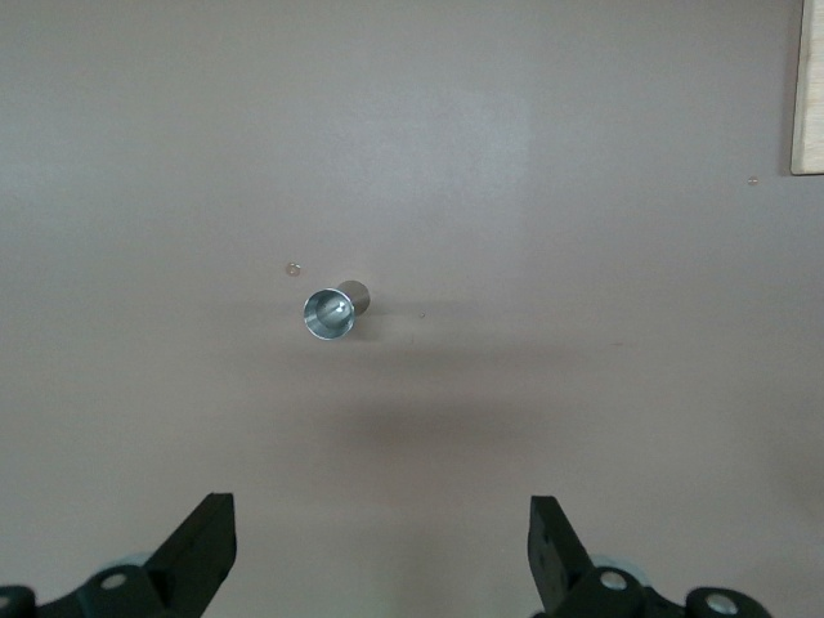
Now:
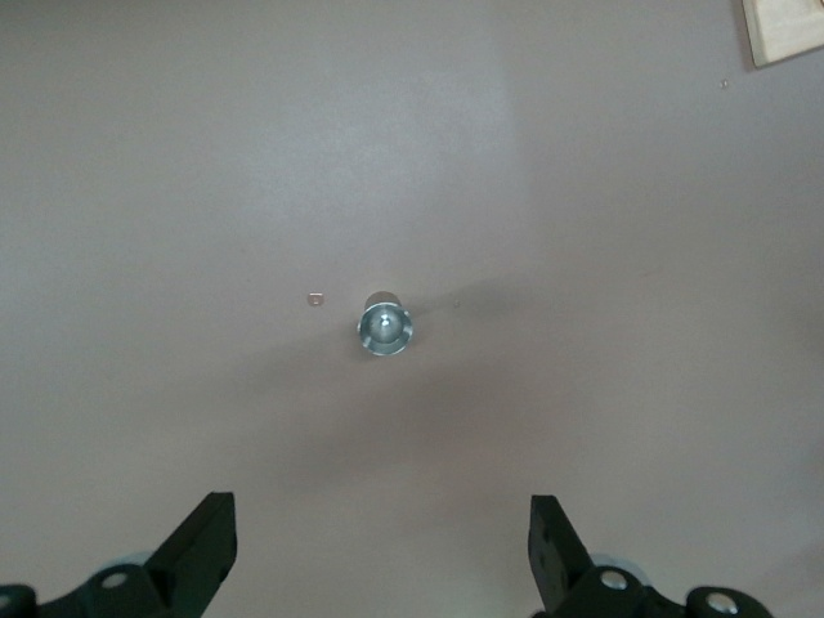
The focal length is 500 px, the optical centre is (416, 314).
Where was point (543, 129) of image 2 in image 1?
[554, 174]
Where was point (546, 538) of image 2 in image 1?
on the gripper
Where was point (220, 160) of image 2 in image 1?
[245, 118]
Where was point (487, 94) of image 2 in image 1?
[508, 125]
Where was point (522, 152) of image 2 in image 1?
[526, 190]
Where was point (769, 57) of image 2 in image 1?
[805, 167]
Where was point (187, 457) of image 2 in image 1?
[140, 375]
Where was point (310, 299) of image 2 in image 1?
[289, 268]
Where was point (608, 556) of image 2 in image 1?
[500, 605]
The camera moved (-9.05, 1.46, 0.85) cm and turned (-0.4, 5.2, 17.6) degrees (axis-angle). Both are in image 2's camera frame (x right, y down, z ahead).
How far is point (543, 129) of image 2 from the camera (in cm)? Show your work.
In image 1: (554, 174)
Lens distortion: small
With the camera's turn undone = (554, 174) rotated by (0.4, -5.2, -17.6) degrees = (459, 145)
Shift in x = 459 - 543 = -84 px
Pixels from centre = 459 - 416 = 43 px
Depth = (focal length * move right - pixels from centre * move ahead) / shift = (500 * (-9.05) - 43 * 0.85) / (-84) = (-4525 - 36.55) / (-84) = -4561.55 / (-84) = 54.3 cm
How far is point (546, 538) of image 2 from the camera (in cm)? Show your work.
In image 1: it moves with the camera, so can't triangulate
Estimated depth ~ 13.0 cm
